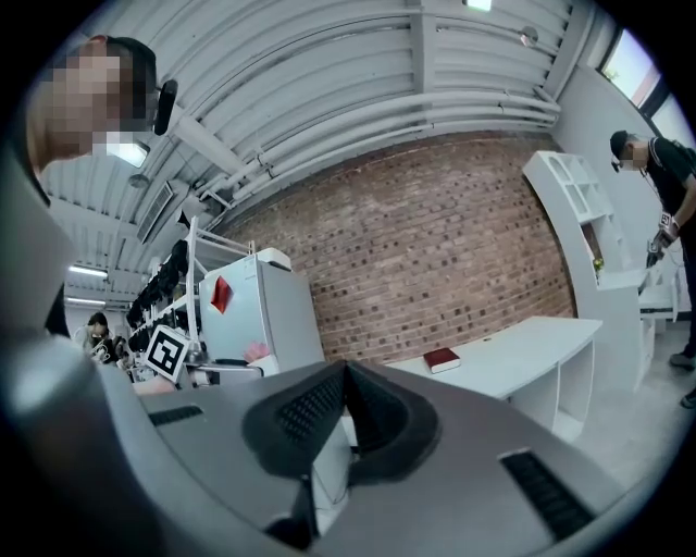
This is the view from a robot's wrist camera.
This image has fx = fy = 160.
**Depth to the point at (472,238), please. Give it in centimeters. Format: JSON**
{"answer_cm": 101.9}

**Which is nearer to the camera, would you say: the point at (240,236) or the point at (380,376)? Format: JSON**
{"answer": "point at (380,376)"}

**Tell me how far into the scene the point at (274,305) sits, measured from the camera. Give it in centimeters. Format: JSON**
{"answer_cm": 76.2}

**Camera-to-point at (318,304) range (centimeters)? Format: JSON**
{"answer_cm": 123.3}

